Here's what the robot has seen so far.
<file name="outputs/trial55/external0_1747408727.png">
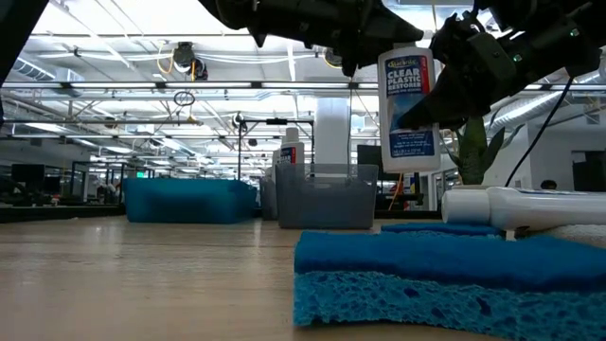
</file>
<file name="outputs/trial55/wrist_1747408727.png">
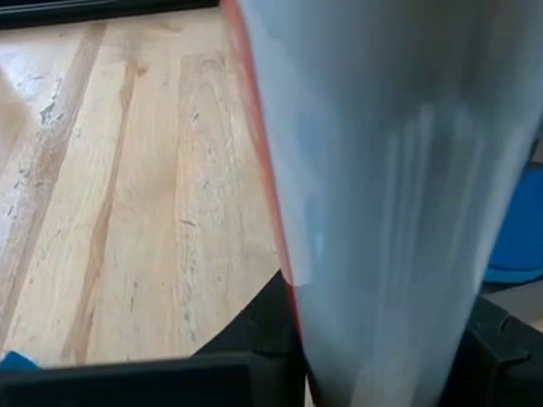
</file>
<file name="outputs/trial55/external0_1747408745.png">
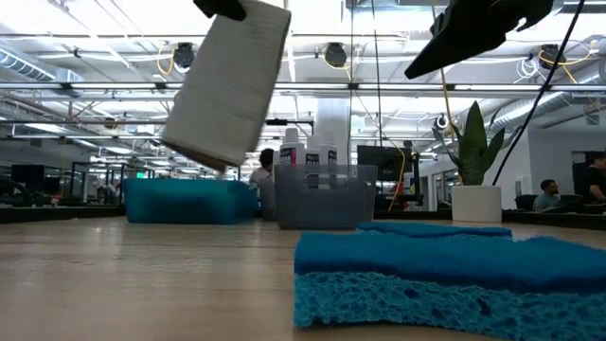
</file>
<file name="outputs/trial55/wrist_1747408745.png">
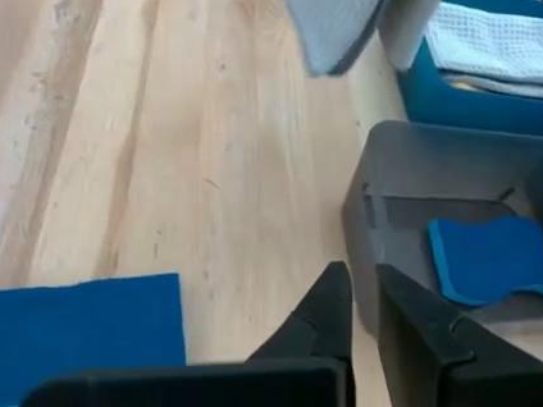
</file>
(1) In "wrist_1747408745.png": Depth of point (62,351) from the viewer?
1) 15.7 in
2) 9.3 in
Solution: 2
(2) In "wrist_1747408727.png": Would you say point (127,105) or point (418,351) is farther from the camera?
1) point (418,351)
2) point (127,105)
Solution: 2
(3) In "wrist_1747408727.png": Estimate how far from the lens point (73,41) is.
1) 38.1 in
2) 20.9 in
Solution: 2
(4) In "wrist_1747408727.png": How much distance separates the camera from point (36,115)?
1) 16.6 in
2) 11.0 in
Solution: 1
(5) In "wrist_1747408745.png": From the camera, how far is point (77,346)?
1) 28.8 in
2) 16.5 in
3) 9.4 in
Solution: 3
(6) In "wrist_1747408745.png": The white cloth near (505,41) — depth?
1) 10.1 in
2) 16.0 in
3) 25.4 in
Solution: 2
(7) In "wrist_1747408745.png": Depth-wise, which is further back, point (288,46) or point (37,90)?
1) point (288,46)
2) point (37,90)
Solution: 1
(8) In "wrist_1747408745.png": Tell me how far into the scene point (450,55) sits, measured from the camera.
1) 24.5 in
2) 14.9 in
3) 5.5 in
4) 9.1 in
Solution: 2
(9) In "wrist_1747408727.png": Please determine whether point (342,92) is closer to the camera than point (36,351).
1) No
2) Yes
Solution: 2
